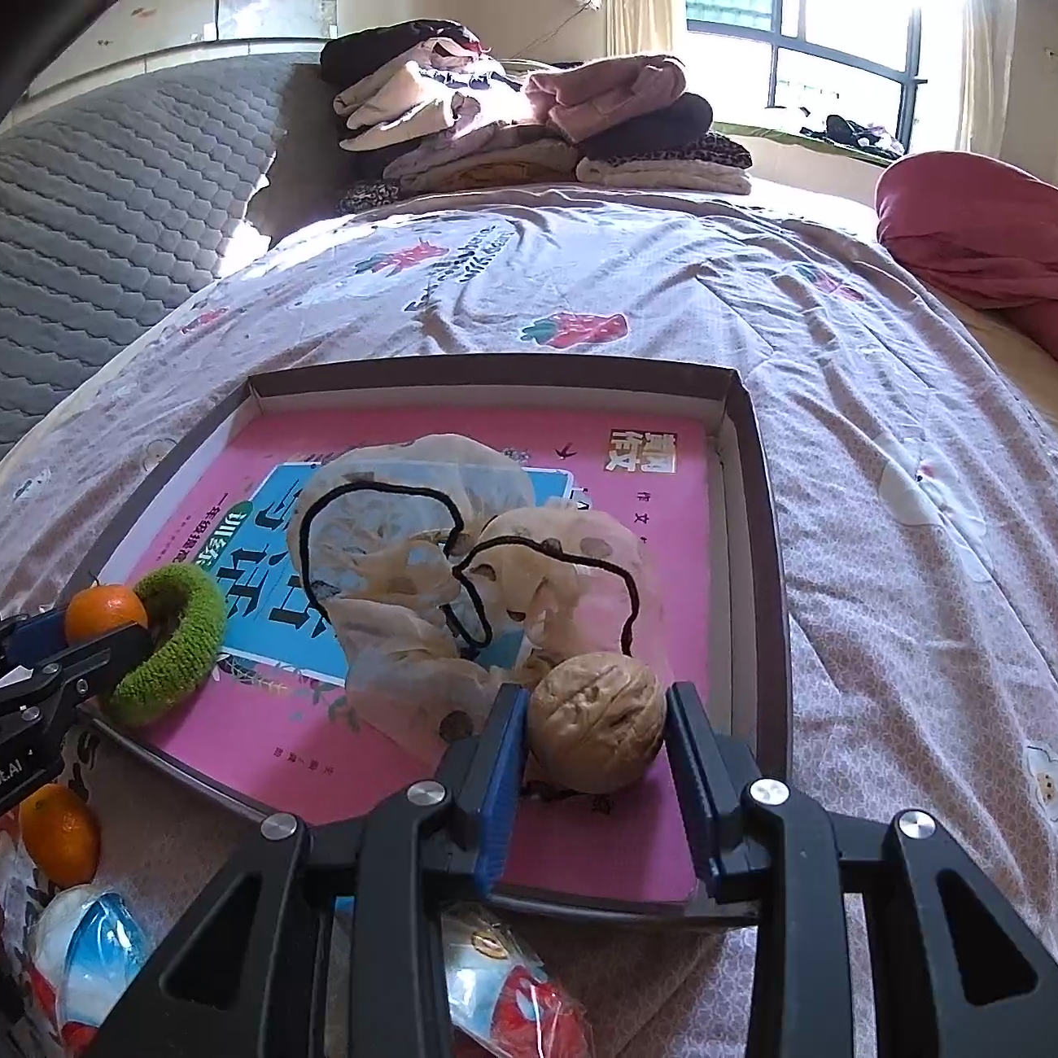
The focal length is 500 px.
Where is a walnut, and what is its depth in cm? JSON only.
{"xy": [597, 710], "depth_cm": 10.4}
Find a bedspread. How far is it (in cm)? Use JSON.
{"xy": [981, 659], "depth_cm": 14.2}
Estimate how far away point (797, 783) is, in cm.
12.8
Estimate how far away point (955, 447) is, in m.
0.238
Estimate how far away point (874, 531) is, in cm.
19.5
